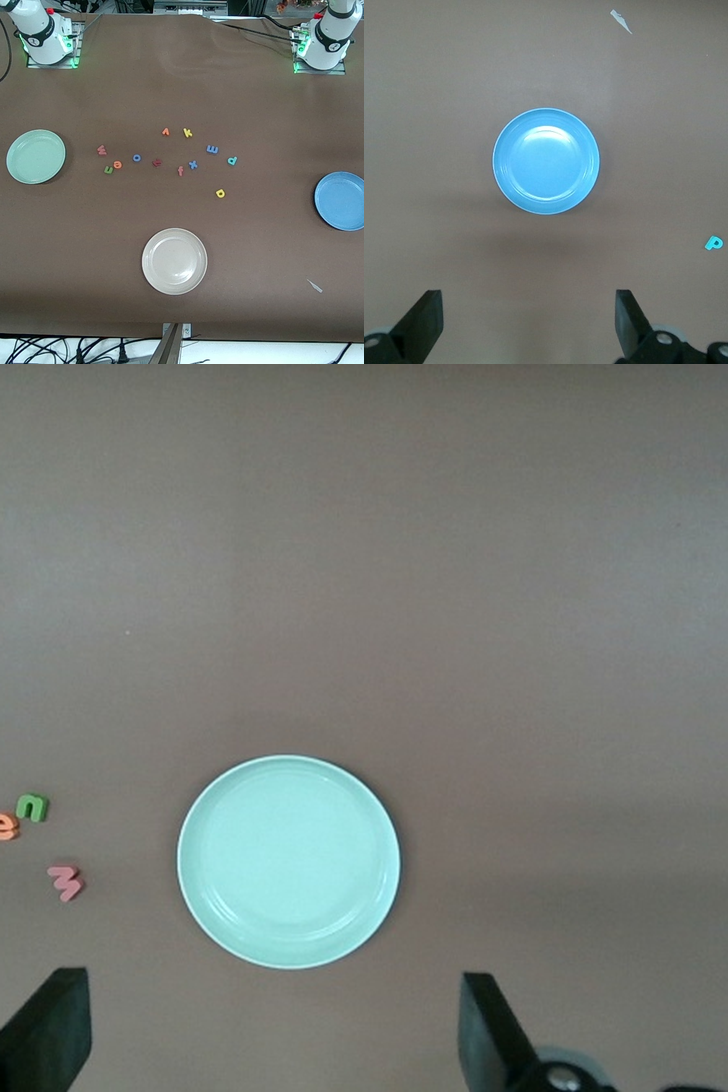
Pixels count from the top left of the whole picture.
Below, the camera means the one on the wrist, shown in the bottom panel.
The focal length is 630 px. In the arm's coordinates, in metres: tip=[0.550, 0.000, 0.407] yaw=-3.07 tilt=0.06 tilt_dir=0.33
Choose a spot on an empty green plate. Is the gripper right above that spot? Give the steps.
Empty green plate: at (290, 861)
Spot straight below the gripper: (329, 768)
Gap right in the picture ≈ -0.038 m
Gap up in the picture ≈ -0.090 m
Picture right, in the arm's axes = (cos(yaw), sin(yaw)) = (cos(-3.07), sin(-3.07)) = (-0.997, -0.072)
Picture up, in the arm's axes = (-sin(yaw), cos(yaw)) = (0.072, -0.997)
Move = gap right · picture right + gap up · picture up = -0.038 · (-0.997, -0.072) + (-0.090) · (0.072, -0.997) = (0.031, 0.092) m
New position = tip + move = (0.550, 0.000) + (0.031, 0.092) = (0.581, 0.092) m
Length of the move = √(0.031² + 0.092²) = 0.097 m
Lined up (within 0.02 m)? 0.097 ≥ 0.02, so no
